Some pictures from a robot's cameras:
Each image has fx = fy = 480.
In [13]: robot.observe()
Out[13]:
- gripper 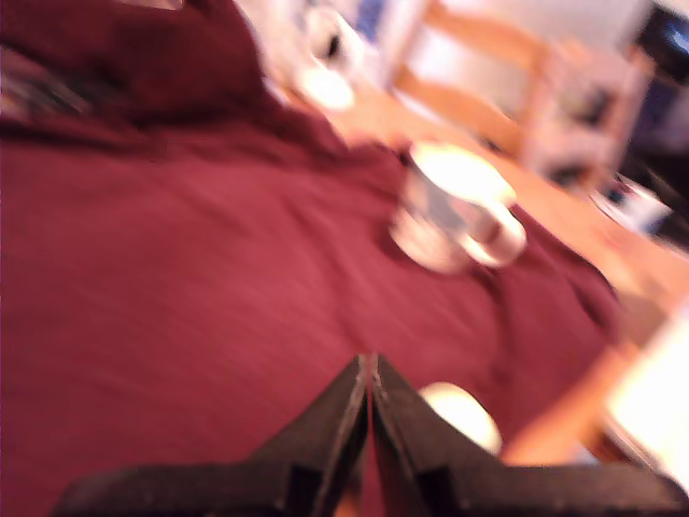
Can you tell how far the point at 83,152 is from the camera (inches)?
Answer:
16.7
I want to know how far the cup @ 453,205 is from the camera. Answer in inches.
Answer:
15.8
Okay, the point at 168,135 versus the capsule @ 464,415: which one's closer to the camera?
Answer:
capsule @ 464,415
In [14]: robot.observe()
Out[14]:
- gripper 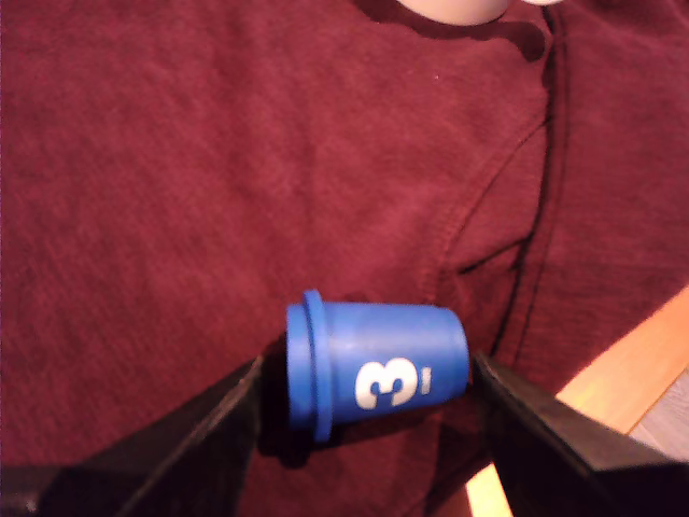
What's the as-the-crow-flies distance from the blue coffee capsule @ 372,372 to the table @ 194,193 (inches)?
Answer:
3.6
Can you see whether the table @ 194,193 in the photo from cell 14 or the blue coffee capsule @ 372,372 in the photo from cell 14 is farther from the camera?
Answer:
table
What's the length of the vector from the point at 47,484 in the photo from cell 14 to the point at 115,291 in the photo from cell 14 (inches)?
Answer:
3.7
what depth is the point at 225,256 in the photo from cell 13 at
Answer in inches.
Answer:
14.3
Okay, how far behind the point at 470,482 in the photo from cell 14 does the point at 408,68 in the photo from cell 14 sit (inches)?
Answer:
3.1
